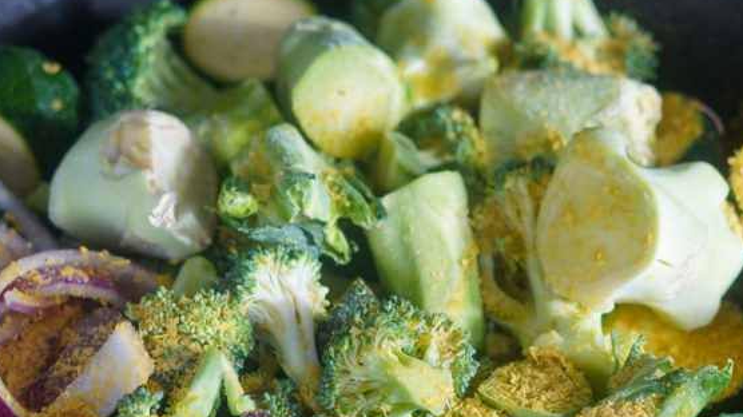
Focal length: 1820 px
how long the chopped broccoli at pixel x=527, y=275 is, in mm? Roughly 67 millimeters.
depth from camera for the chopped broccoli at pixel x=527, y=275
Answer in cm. Roughly 53.1 centimeters.
